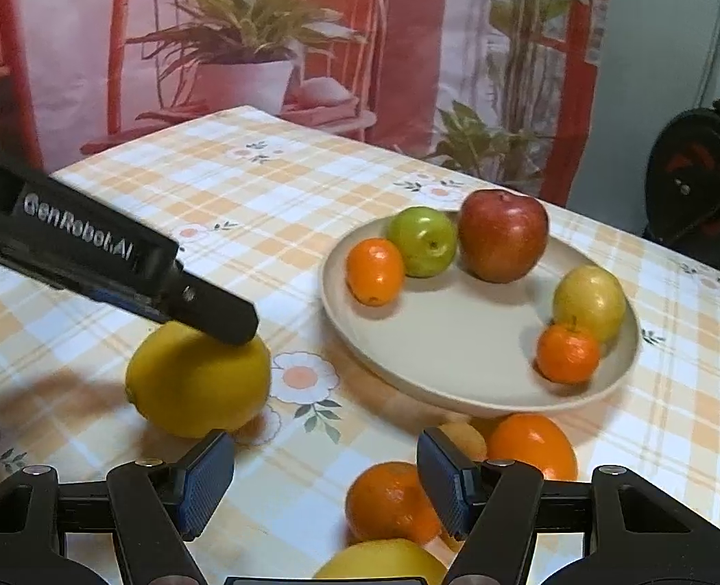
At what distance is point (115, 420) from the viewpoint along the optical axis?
0.737 feet

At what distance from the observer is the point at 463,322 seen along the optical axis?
11.91 inches

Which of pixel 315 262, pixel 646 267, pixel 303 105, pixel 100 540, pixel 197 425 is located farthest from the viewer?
pixel 303 105

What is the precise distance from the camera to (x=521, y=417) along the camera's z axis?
0.21m

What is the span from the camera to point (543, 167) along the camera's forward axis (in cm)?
99.7

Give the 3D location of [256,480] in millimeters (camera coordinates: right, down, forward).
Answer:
(-44, 81, 208)

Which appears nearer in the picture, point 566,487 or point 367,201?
point 566,487

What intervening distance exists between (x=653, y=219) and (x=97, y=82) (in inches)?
56.42

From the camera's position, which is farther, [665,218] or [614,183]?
[614,183]

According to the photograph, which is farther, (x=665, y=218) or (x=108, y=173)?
(x=665, y=218)

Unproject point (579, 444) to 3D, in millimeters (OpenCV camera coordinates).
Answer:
(112, 75, 233)

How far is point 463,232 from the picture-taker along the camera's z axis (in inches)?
12.83

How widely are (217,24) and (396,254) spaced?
1.747 ft

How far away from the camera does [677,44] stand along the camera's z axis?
1202 mm

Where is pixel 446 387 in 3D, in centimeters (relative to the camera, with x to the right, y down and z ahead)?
(4.5, 4.8, 25.8)

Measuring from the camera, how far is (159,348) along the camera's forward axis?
0.654 feet

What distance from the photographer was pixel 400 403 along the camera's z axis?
252 millimetres

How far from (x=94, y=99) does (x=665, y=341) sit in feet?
2.40

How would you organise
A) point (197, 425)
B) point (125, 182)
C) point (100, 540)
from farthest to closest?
point (125, 182) > point (197, 425) > point (100, 540)

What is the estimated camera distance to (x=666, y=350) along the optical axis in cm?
30.0

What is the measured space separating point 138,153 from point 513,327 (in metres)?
0.43

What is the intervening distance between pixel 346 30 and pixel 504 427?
2.247 ft

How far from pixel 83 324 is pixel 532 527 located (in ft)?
0.95
